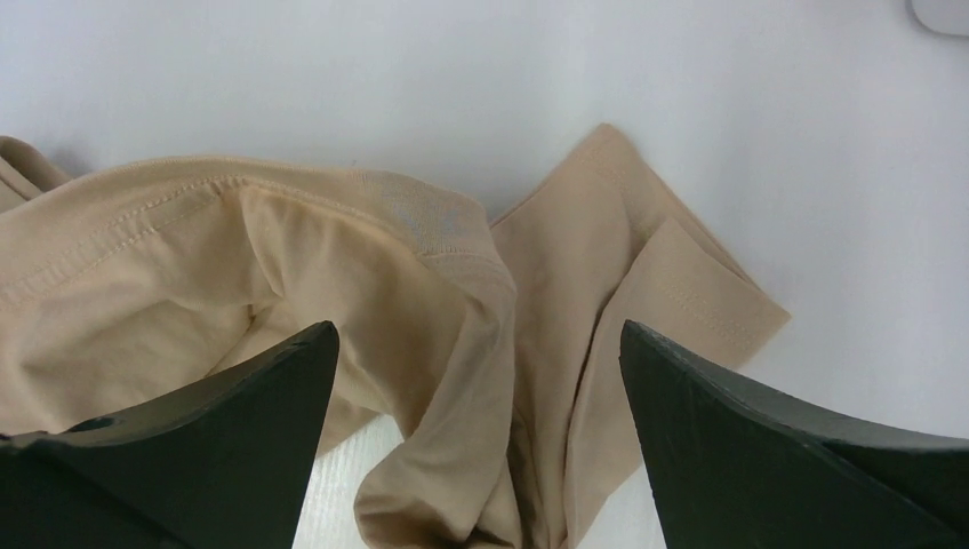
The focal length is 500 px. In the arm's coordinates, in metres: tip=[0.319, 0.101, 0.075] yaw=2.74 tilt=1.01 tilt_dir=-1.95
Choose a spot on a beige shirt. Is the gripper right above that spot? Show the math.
Beige shirt: at (179, 257)
Spot straight below the gripper: (478, 333)
Gap right in the picture ≈ -0.105 m
Gap up in the picture ≈ 0.026 m
Picture right, in the arm's axes = (cos(yaw), sin(yaw)) = (cos(2.74), sin(2.74)) = (-0.920, 0.391)
Picture up, in the arm's axes = (-sin(yaw), cos(yaw)) = (-0.391, -0.920)
Move = gap right · picture right + gap up · picture up = -0.105 · (-0.920, 0.391) + 0.026 · (-0.391, -0.920) = (0.086, -0.065) m
Target = tip + move = (0.319, 0.101) + (0.086, -0.065) = (0.405, 0.036) m
Length of the move = √(0.086² + (-0.065)²) = 0.108 m
Lined up (within 0.02 m)? 0.108 ≥ 0.02, so no
